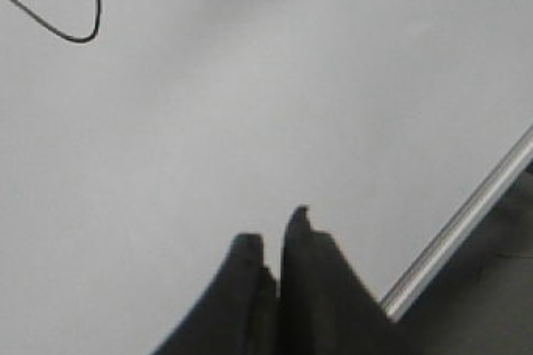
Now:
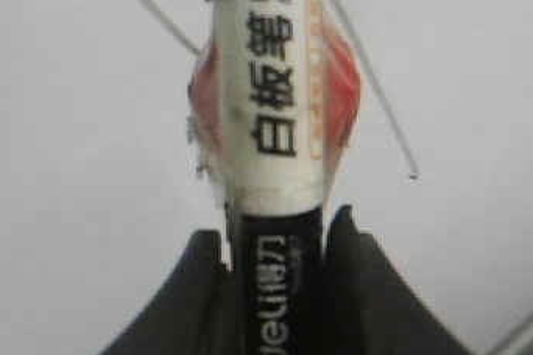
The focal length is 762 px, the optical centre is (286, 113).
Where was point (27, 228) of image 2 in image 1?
out of view
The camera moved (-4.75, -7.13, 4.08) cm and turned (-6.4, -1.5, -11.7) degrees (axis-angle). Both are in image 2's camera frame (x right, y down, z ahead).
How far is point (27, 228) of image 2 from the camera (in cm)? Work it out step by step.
In image 1: out of view, so can't triangulate
Depth ~ 29.4 cm
